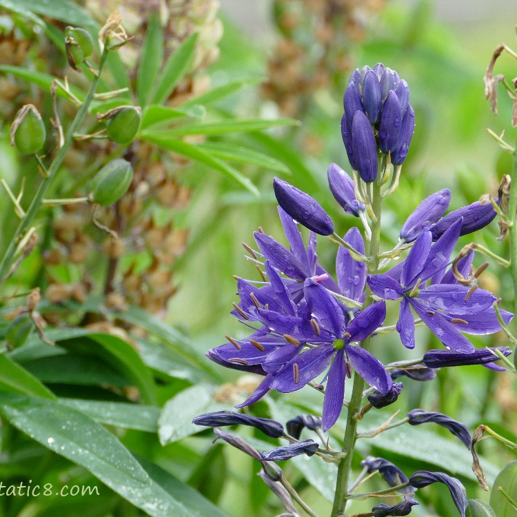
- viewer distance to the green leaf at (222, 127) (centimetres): 42.5
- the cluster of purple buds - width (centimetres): 2.0
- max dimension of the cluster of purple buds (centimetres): 3.3
